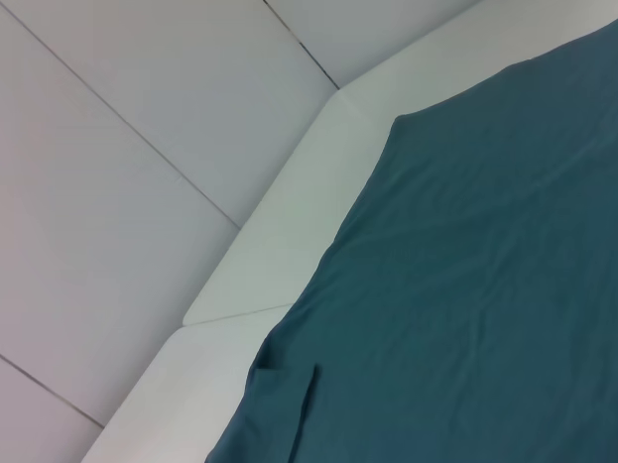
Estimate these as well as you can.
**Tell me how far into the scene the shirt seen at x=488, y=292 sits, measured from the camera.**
Approximately 45.3 cm.

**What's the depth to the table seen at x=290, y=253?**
Approximately 80.2 cm.

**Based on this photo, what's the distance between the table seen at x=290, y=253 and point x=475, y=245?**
Approximately 33.8 cm.

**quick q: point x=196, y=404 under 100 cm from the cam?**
Yep.

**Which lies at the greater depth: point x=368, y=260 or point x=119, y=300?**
Point x=119, y=300.

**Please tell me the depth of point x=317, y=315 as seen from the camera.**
Approximately 61.6 cm.

